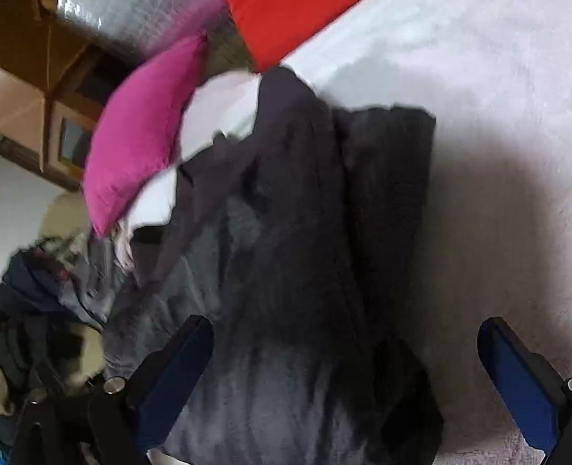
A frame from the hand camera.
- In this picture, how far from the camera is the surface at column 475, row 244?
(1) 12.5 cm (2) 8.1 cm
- (1) 12.5 cm
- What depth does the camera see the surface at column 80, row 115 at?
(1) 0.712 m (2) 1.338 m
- (1) 0.712 m
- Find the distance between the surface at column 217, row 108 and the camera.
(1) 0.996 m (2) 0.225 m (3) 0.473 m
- (3) 0.473 m
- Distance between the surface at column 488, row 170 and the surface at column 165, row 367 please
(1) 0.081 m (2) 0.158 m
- (2) 0.158 m
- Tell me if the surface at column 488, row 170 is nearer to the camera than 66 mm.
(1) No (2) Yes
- (1) No
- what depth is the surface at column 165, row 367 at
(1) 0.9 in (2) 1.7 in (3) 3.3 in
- (3) 3.3 in
